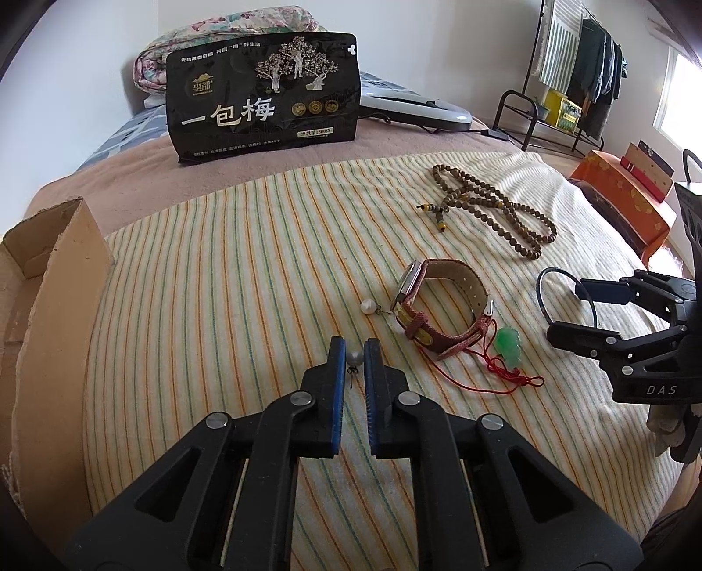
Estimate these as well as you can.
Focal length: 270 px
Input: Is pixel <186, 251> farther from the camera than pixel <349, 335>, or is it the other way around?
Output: Pixel <186, 251>.
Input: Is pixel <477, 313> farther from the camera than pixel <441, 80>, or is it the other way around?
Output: Pixel <441, 80>.
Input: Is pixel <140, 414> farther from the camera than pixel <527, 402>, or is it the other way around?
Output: Pixel <527, 402>.
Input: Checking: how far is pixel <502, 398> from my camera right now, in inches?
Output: 4.7 inches.
